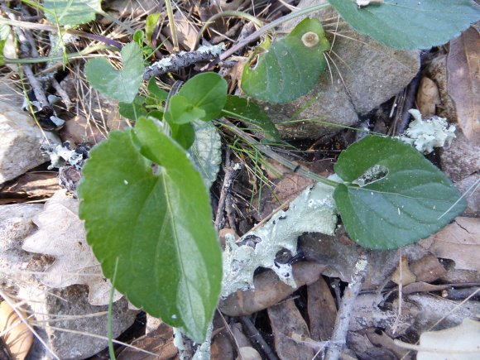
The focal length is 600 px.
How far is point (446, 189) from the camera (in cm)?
14.1
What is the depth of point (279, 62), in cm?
14.8
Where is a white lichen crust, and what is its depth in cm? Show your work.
Pixel: (278, 238)
Edges: (222, 284), (333, 191)
Apparent size = √((333 − 222)² + (284 − 191)²) = 145 px
True size ≈ 3.7 cm
Distance = focal length × true size / apparent size = 600 × 3.7 / 145 = 15.3 cm
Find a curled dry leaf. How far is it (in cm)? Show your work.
Pixel: (67, 249)
Edges: (45, 204), (96, 304)
Apparent size = √((96 − 45)² + (304 − 204)²) = 112 px
True size ≈ 2.9 cm
Distance = focal length × true size / apparent size = 600 × 2.9 / 112 = 15.5 cm
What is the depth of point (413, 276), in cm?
15.2
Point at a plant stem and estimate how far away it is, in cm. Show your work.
Pixel: (276, 155)
Edges: (216, 120), (334, 186)
Apparent size = √((334 − 216)² + (186 − 120)²) = 135 px
True size ≈ 3.6 cm
Distance = focal length × true size / apparent size = 600 × 3.6 / 135 = 16.0 cm
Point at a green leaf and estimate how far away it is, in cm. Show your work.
Pixel: (152, 227)
Edges: (116, 132), (199, 341)
Apparent size = √((199 − 116)² + (341 − 132)²) = 225 px
True size ≈ 4.6 cm
Distance = focal length × true size / apparent size = 600 × 4.6 / 225 = 12.3 cm
